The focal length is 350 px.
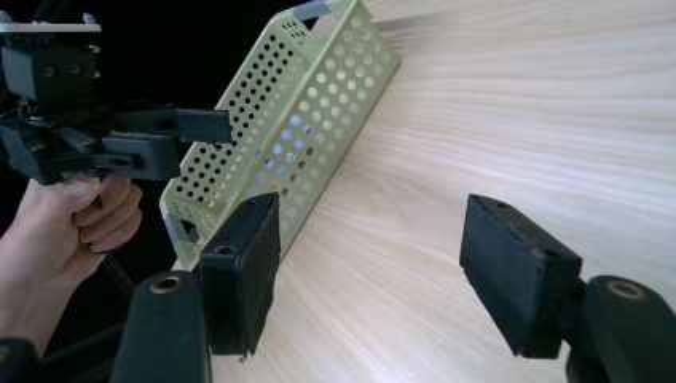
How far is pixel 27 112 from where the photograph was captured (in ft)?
0.72

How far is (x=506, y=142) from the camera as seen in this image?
0.765 feet

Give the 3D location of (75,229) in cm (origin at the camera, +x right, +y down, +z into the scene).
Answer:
(-18.7, 2.7, 24.6)

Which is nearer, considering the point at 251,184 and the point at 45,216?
the point at 45,216

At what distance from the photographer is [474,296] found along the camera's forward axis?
0.667 feet

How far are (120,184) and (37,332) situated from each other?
0.443 ft

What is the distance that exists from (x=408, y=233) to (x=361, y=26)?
0.20 metres

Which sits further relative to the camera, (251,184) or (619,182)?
(251,184)

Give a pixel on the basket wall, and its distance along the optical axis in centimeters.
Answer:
(319,96), 31.6 centimeters

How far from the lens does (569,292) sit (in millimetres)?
68

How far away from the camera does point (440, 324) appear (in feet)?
0.69

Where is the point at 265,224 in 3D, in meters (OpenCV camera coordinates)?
(-0.017, 0.008, 0.084)

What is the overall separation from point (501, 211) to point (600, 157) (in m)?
0.15

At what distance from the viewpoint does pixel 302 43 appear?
0.47m

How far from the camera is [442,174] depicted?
259 millimetres

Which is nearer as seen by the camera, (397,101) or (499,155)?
(499,155)

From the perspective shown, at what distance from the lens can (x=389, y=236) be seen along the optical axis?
26.7cm

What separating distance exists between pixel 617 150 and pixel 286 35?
16.14 inches
